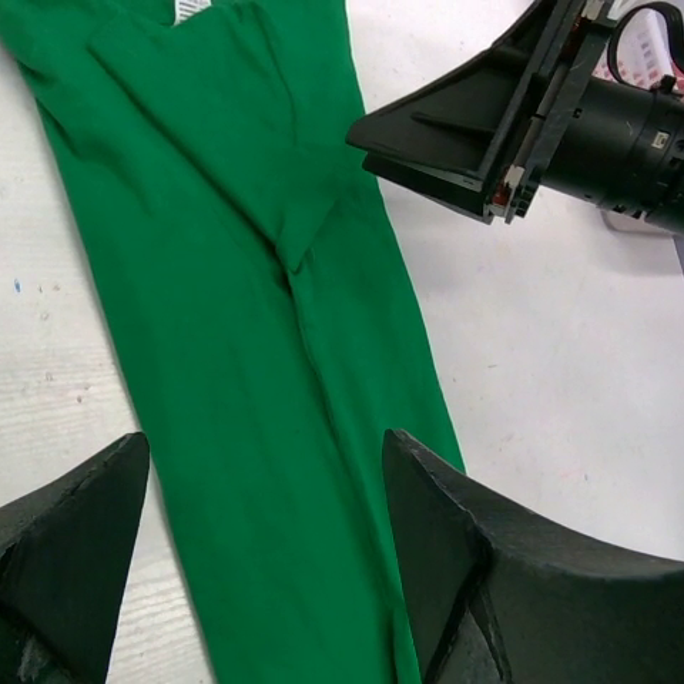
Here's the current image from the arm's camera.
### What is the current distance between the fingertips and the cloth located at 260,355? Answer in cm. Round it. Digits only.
18

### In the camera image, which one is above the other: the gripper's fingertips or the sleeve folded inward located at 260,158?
the sleeve folded inward located at 260,158

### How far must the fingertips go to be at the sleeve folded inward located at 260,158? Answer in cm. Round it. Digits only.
25

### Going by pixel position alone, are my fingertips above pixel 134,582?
yes

